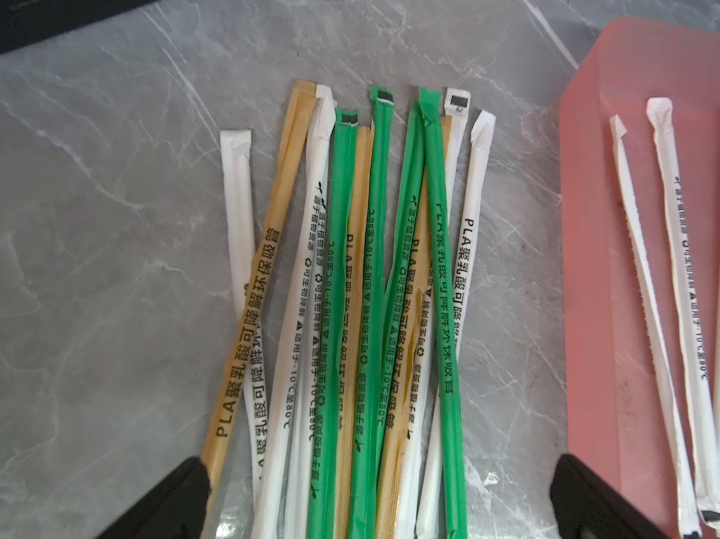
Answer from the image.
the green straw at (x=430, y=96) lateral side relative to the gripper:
right
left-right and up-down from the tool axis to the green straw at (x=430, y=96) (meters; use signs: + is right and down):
0.026, -0.082
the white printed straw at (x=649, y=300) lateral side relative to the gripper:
right
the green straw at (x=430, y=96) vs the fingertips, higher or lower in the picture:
higher
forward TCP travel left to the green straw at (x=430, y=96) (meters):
0.160
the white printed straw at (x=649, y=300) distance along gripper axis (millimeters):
112
